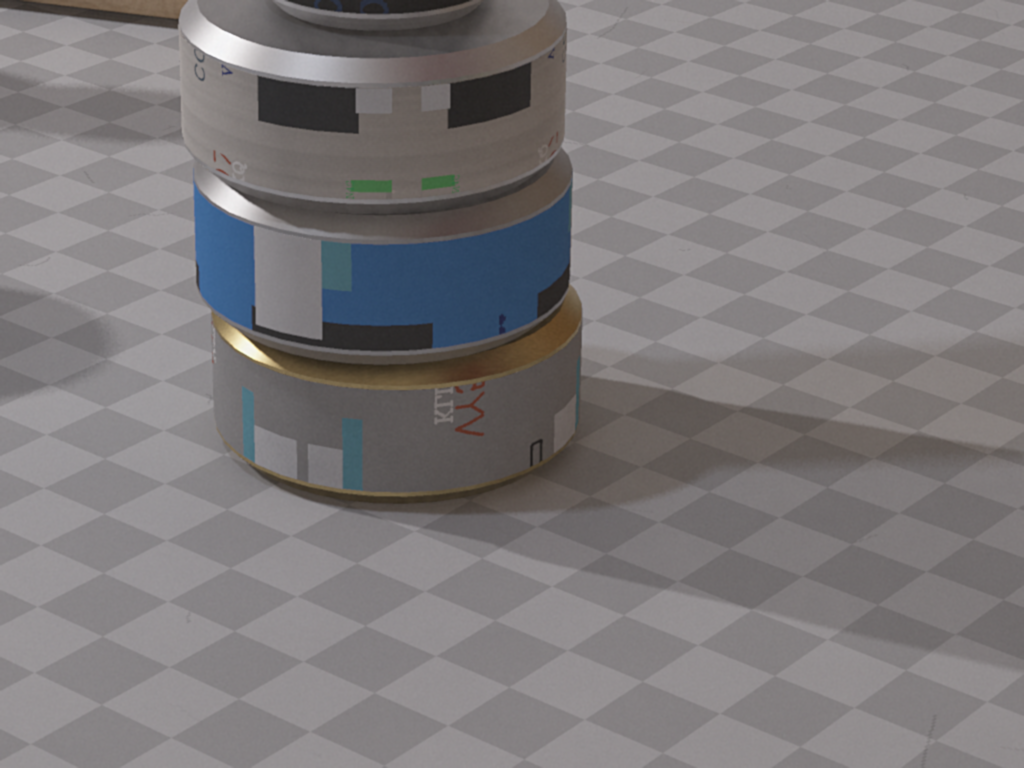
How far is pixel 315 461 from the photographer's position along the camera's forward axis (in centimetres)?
70.5

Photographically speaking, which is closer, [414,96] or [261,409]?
[414,96]

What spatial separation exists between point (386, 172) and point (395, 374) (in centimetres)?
4.9

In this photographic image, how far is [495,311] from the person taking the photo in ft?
2.273

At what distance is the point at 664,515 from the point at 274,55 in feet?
0.442

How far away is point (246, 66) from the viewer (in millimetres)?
669

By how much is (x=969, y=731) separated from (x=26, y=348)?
0.271m

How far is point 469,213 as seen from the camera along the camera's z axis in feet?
2.240

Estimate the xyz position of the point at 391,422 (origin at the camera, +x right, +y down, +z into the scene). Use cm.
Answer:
(-2.6, 0.8, 69.7)

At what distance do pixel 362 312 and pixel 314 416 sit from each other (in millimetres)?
30

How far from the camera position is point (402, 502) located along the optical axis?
709mm

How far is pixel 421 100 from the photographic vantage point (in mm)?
665

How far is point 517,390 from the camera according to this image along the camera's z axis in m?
0.705

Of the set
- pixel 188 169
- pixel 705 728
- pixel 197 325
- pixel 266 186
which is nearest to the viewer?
pixel 705 728

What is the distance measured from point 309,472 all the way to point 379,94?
0.304 ft

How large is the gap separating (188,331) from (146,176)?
4.13 inches

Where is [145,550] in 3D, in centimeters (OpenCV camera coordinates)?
(-7.9, 3.6, 68.9)

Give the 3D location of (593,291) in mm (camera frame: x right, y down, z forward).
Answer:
(21, -24, 818)

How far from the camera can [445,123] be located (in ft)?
2.195

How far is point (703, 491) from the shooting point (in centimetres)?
71.8

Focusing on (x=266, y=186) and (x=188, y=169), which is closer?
(x=266, y=186)

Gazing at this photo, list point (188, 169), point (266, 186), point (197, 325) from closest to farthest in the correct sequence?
point (266, 186) → point (197, 325) → point (188, 169)

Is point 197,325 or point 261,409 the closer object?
point 261,409
